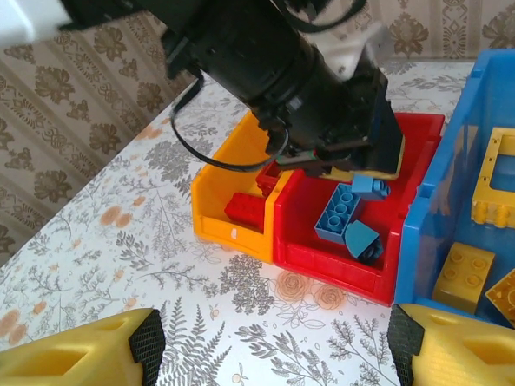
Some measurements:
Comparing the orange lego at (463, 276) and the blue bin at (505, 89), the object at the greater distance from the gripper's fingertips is the blue bin.
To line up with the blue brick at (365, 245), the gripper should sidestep right.
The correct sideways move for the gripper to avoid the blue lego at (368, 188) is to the left.
